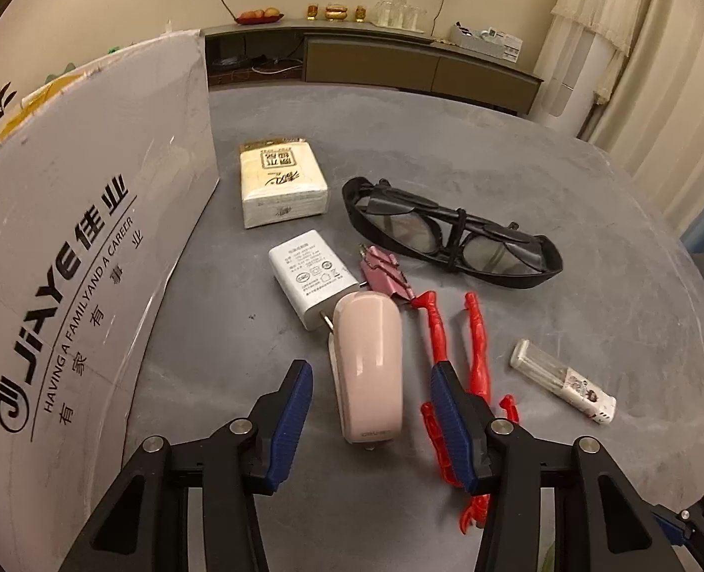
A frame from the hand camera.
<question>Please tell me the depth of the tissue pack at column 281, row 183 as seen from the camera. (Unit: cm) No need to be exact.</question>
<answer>about 18 centimeters</answer>
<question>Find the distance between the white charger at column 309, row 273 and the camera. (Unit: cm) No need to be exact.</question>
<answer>about 15 centimeters</answer>
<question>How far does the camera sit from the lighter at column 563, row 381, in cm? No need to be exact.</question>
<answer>about 13 centimeters</answer>
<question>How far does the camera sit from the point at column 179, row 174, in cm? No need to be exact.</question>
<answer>about 15 centimeters</answer>
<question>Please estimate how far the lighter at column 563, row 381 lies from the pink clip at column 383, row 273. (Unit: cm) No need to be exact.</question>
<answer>about 12 centimeters</answer>
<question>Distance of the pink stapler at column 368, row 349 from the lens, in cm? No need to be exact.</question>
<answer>about 11 centimeters</answer>
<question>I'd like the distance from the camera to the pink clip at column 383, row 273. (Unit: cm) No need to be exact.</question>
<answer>about 16 centimeters</answer>
